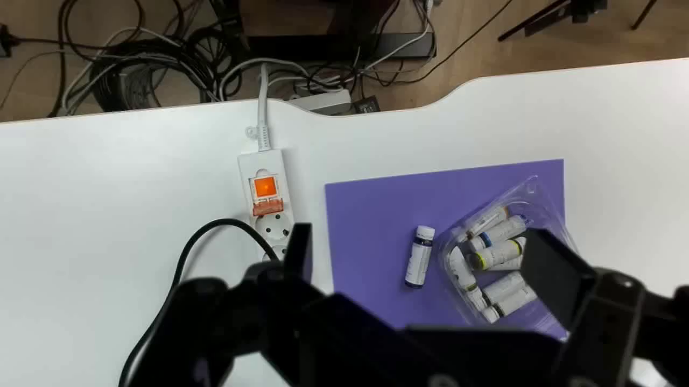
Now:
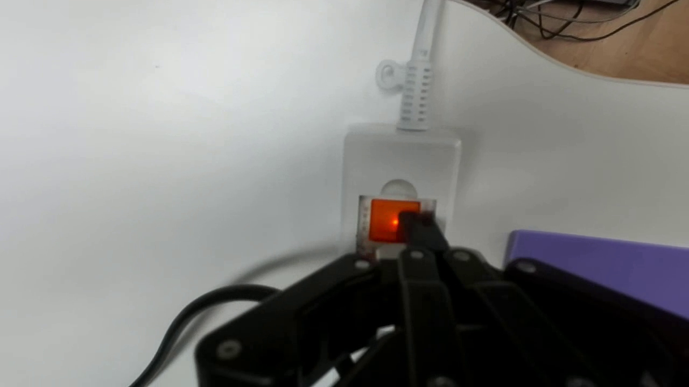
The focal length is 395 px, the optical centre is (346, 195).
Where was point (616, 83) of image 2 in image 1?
[341, 117]
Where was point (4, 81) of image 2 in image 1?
[77, 170]
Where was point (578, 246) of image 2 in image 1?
[352, 185]
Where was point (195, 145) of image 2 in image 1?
[172, 179]
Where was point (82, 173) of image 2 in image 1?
[119, 205]
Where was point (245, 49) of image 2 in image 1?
[188, 134]
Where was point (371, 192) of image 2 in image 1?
[252, 176]
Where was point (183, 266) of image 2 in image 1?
[176, 239]
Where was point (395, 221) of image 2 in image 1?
[266, 186]
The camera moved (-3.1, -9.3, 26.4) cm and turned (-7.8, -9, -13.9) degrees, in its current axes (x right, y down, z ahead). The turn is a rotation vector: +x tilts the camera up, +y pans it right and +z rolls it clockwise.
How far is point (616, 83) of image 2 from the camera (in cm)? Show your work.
Match in image 1: (341, 117)
Lens distortion: small
Without the rotation = (341, 117) rotated by (7.8, 9, 13.9) degrees = (431, 67)
Shift in x = 431 - 616 = -185 px
Pixels from centre = 431 - 346 = 85 px
Depth = (focal length * move right - pixels from centre * move ahead) / shift = (395 * (-3.1) - 85 * 26.4) / (-185) = (-1224.5 - 2244) / (-185) = -3468.5 / (-185) = 18.7 cm
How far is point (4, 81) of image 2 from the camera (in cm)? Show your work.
Match in image 1: (77, 170)
Lens distortion: small
Without the rotation = (77, 170) rotated by (7.8, 9, 13.9) degrees = (172, 67)
Shift in x = 172 - 4 = 168 px
Pixels from centre = 172 - 346 = -174 px
Depth = (focal length * move right - pixels from centre * move ahead) / shift = (395 * (-3.1) - (-174) * 26.4) / 168 = (-1224.5 - (-4593.6)) / 168 = 3369.1 / 168 = 20.1 cm
